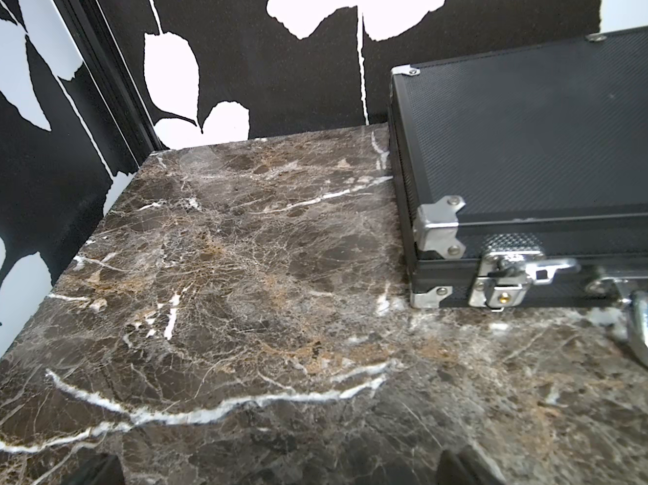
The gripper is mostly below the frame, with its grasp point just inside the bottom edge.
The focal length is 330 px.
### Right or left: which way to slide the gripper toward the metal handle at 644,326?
right

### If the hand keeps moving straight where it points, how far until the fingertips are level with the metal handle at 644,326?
approximately 6.6 centimeters

